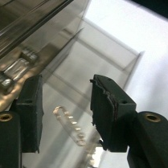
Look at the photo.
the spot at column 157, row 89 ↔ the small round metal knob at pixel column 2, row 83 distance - 21.8 cm
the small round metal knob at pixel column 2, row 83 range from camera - 8.9 cm
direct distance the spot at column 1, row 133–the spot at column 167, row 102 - 23.5 cm
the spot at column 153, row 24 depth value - 34.6 cm
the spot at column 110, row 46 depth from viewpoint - 27.4 cm
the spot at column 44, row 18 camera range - 10.5 cm
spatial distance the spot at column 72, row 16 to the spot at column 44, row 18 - 5.1 cm
